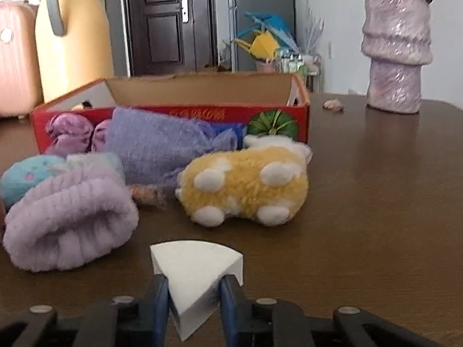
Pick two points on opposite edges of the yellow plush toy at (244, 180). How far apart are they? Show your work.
True span: about 10.0 cm
Opposite edges: (178, 181), (307, 180)
Apparent span = sqrt((307 - 178)^2 + (181 - 180)^2) = 129 px
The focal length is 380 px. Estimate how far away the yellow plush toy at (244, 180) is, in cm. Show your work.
Depth = focal length * true span / apparent span = 380 * 10.0 / 129 = 29.5 cm
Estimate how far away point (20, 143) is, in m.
0.542
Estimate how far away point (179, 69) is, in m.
4.701
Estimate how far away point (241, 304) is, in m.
0.105
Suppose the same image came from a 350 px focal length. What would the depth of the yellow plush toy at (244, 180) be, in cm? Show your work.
Depth = focal length * true span / apparent span = 350 * 10.0 / 129 = 27.1 cm
